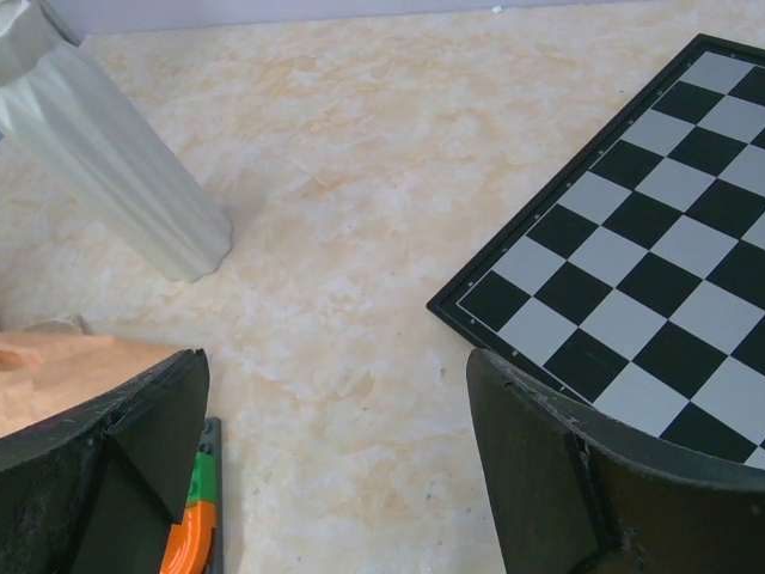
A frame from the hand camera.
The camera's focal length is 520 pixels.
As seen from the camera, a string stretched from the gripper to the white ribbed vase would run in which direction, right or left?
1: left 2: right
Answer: 1
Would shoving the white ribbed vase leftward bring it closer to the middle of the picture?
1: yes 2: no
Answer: 2
